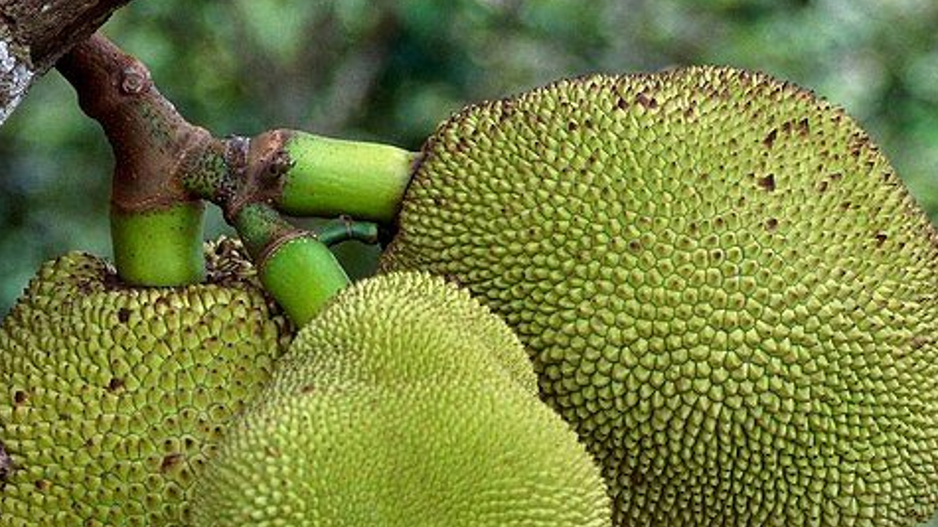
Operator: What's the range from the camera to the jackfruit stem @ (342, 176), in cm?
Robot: 147.8 cm
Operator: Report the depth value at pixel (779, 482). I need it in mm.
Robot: 1408 mm
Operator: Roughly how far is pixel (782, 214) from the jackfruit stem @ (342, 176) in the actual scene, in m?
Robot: 0.221 m
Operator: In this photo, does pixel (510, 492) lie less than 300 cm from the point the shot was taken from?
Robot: yes
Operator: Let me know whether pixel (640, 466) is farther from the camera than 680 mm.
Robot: yes
